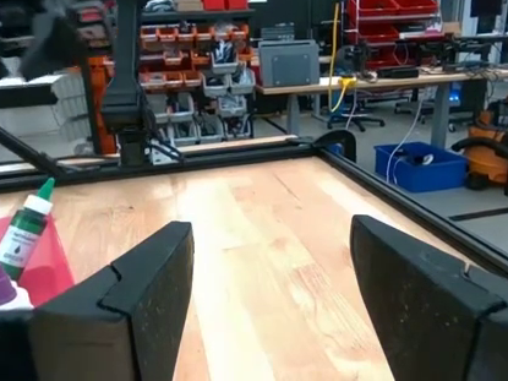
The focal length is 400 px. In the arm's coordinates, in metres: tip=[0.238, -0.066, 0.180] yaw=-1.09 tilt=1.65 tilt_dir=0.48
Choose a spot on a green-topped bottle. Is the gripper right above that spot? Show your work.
Green-topped bottle: pixel (26, 234)
Where the gripper would land: below the picture
Offset right in the picture ≈ -0.238 m
Offset up in the picture ≈ 0.279 m
Picture right, in the arm's axes = (cos(yaw), sin(yaw)) = (cos(-1.09), sin(-1.09)) = (0.462, -0.887)
Picture up, in the arm's axes = (-sin(yaw), cos(yaw)) = (0.887, 0.462)
Move = offset right × picture right + offset up × picture up = -0.238 × (0.462, -0.887) + 0.279 × (0.887, 0.462) = (0.138, 0.340) m
New position = tip + move = (0.238, -0.066) + (0.138, 0.340) = (0.376, 0.274) m
Length of the move = √(0.138² + 0.340²) = 0.367 m
Lined up (within 0.02 m)? 0.367 ≥ 0.02, so no
